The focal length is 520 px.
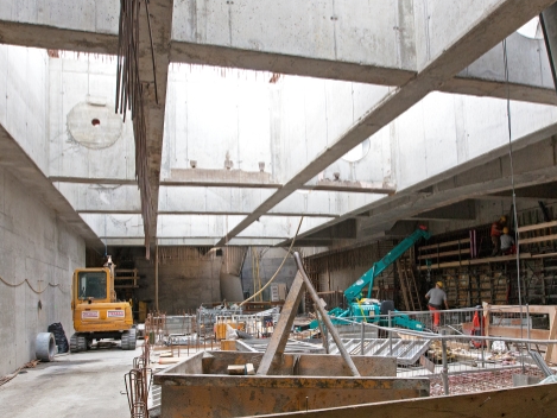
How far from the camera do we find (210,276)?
36597 millimetres

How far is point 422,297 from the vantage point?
2568 cm

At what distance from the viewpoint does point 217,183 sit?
13.1m

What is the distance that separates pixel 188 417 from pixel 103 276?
1452 centimetres

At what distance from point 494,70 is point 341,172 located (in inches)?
274

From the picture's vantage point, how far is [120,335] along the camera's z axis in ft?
63.8

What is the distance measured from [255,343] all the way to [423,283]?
14.6 metres

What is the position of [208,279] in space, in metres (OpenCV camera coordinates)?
(-4.85, 4.97, 36.53)

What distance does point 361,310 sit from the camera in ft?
56.0

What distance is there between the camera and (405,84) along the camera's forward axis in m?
7.49

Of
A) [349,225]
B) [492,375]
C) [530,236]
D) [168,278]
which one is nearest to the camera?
[492,375]

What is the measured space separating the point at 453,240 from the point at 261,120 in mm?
13477

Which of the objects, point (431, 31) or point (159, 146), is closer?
point (431, 31)

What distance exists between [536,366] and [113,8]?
8.02m

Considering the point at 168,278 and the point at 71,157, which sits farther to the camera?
the point at 168,278

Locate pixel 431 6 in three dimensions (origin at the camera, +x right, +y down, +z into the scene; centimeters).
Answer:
(199, -261, 683)

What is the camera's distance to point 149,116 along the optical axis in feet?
28.7

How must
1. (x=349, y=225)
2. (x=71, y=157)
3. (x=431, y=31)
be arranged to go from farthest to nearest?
(x=349, y=225)
(x=71, y=157)
(x=431, y=31)

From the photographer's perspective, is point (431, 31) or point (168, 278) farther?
point (168, 278)

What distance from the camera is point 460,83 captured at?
25.1 feet

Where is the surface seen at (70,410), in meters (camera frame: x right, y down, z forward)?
(-3.34, 3.25, 8.40)

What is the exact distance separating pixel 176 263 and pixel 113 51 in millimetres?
30594

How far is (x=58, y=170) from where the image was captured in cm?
1245
